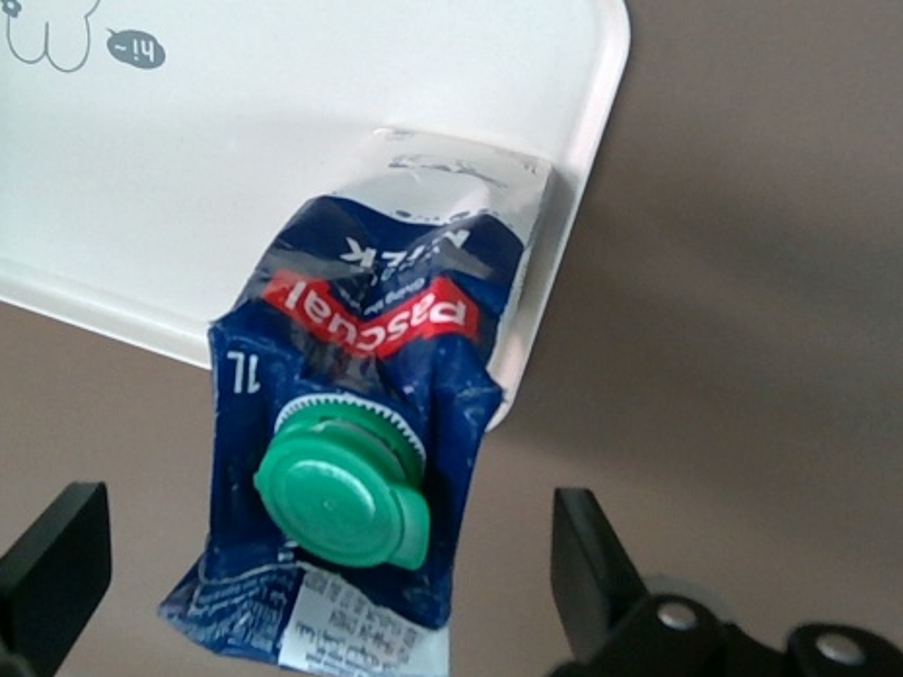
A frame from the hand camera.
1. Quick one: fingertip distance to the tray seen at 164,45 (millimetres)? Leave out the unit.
236
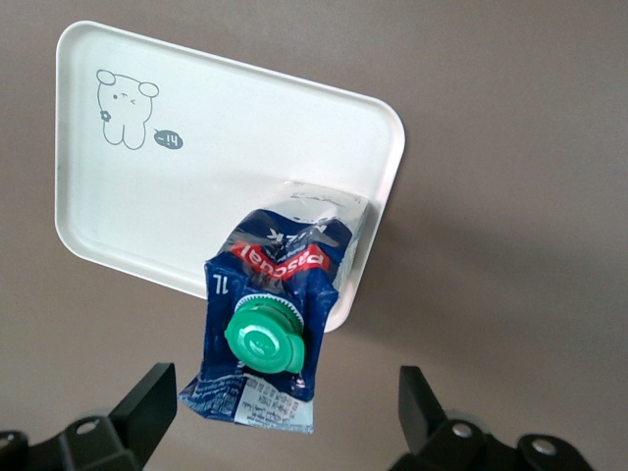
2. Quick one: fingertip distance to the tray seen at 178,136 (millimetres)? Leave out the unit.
259
